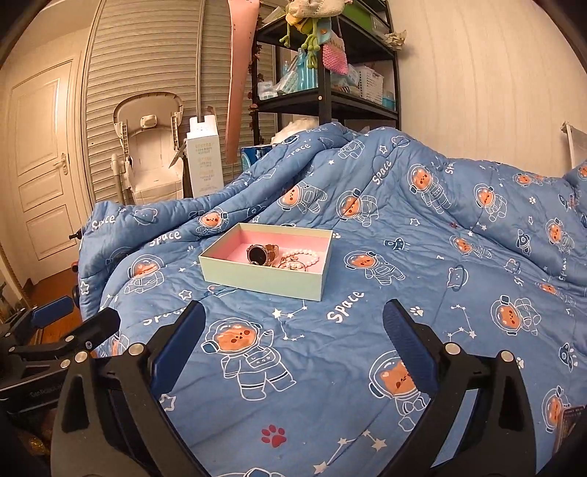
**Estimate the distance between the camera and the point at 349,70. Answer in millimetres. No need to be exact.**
883 mm

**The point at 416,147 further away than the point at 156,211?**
yes

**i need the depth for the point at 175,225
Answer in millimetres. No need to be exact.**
471 mm

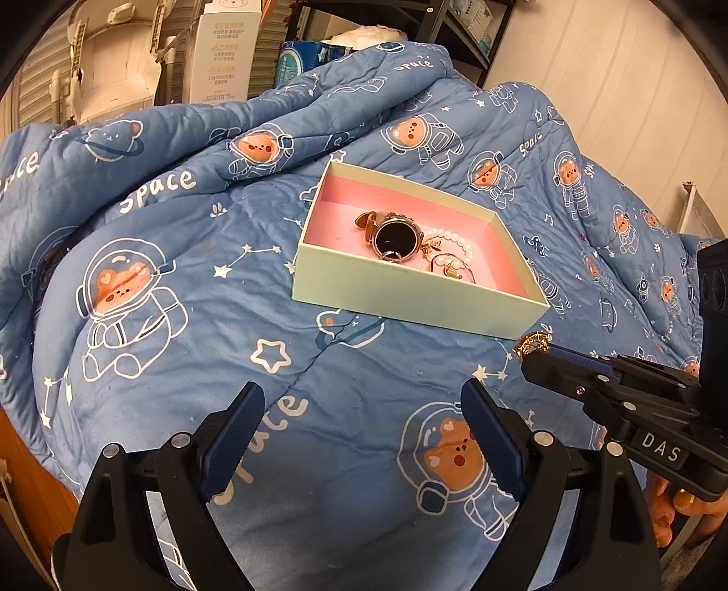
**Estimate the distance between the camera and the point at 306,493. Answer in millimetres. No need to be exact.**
108 mm

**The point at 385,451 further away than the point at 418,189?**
no

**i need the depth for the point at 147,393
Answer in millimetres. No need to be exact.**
107 mm

